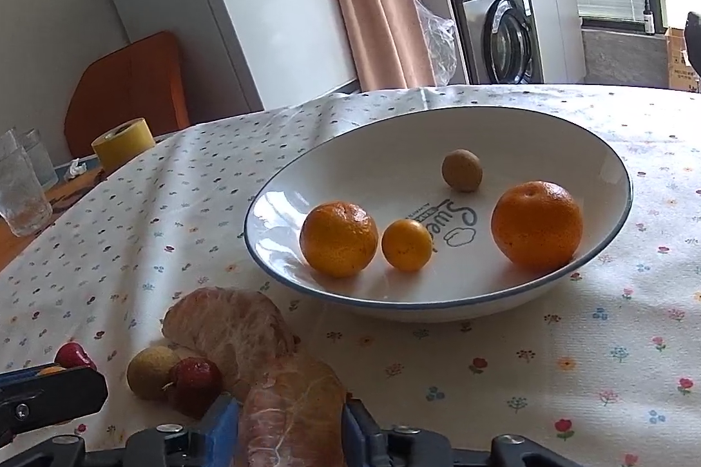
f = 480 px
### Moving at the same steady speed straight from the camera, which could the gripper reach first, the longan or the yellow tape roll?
The longan

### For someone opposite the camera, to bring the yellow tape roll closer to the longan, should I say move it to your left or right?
Left

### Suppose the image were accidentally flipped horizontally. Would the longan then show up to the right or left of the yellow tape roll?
Left

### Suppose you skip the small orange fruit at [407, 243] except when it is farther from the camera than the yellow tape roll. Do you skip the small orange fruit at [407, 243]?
Yes

